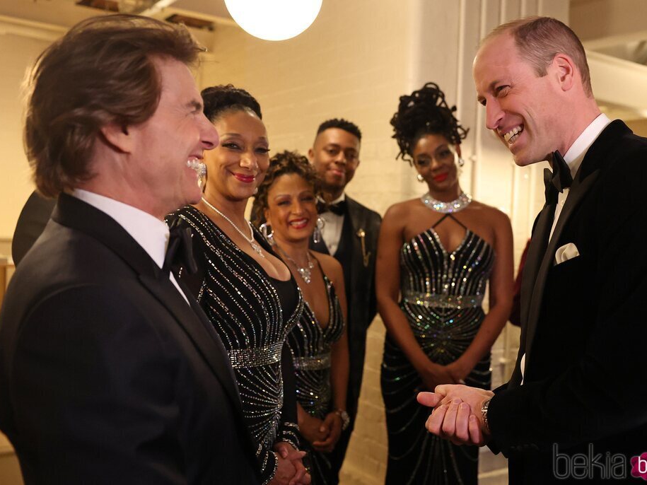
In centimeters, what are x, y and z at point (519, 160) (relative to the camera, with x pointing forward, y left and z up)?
(173, -49, 21)

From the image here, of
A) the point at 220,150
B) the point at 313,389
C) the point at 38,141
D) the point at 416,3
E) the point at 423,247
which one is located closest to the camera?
the point at 38,141

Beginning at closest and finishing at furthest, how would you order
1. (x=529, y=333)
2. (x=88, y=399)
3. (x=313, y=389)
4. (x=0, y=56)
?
(x=88, y=399) < (x=529, y=333) < (x=313, y=389) < (x=0, y=56)

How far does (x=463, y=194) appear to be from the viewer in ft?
11.1

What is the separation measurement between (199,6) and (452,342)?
336cm

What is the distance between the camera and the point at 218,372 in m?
1.19

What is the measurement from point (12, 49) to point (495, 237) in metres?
5.21

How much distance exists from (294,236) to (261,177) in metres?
0.60

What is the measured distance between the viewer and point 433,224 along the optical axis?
10.7 ft

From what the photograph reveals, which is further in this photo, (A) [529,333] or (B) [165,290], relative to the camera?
(A) [529,333]

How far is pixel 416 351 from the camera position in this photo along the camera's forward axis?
3.17 meters

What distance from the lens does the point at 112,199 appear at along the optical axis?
1.15 m

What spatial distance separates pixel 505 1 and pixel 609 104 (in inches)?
69.1

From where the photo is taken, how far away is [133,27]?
119 centimetres

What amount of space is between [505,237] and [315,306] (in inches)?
44.7

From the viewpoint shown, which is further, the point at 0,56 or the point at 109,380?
the point at 0,56

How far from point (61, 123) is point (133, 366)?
0.41 meters

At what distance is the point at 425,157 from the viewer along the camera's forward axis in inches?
129

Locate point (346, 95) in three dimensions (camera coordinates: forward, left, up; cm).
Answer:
(458, -15, 97)

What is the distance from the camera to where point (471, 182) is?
13.9 feet

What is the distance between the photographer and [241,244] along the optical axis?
2038 millimetres

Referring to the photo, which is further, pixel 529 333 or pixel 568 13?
pixel 568 13

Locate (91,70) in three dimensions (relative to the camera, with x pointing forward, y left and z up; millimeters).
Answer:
(1102, 367, 272)
